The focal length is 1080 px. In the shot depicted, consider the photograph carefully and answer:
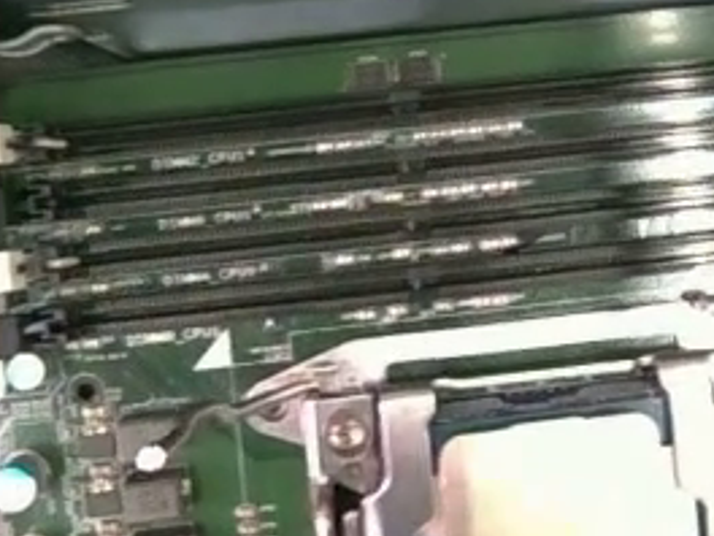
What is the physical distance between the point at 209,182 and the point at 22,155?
3.2cm

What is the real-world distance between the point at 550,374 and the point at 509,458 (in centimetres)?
1.6

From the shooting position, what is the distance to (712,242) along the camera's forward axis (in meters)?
0.193

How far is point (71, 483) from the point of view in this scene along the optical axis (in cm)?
19.0

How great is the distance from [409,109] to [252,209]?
0.107 feet

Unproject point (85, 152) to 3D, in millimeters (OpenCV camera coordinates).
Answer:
(-47, -20, 184)

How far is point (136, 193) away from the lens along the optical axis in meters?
0.186

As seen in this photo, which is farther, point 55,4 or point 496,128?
point 496,128

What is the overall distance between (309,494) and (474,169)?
0.208 ft

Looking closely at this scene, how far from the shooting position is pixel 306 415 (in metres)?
0.188

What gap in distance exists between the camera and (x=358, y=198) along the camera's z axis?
7.44 inches

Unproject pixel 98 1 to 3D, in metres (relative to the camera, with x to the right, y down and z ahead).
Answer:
(-0.039, -0.040, 0.160)

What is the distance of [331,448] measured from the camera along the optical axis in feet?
0.616

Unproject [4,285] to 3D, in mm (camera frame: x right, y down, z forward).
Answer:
(-56, 3, 169)

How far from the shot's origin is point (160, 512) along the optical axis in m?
0.184

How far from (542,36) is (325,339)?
0.066 m

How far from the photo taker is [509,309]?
192 mm

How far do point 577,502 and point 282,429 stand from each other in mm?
52

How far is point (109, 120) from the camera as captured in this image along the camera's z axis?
186 mm

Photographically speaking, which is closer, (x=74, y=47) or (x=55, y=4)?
(x=55, y=4)

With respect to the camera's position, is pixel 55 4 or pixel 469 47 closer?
pixel 55 4
